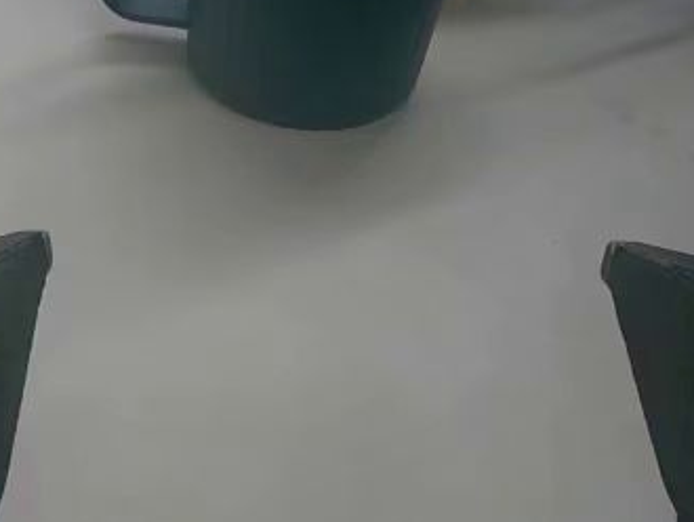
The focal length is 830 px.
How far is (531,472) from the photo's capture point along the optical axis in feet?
0.551

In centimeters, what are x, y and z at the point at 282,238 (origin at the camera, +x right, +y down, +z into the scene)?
(-1.6, -0.6, 20.0)

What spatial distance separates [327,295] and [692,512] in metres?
0.114

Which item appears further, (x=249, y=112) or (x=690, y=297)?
(x=249, y=112)

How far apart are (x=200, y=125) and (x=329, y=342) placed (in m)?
0.079

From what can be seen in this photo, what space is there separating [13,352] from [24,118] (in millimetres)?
147

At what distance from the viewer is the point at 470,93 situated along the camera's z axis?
256 millimetres

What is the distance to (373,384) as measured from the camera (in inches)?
6.88

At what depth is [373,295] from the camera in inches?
7.58

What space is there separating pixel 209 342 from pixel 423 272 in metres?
0.055

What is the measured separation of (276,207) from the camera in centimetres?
20.7

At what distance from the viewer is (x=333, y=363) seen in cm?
17.7

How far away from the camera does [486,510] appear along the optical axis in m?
0.161

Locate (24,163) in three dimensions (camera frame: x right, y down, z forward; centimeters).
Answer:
(-8.2, -2.5, 20.3)

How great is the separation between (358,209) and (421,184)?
0.070 ft

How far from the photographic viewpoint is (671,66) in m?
0.288

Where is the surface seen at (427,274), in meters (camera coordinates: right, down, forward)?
(0.019, 0.003, 0.200)

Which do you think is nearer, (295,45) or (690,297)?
(690,297)

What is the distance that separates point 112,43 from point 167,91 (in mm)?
29

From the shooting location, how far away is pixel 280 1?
207 mm
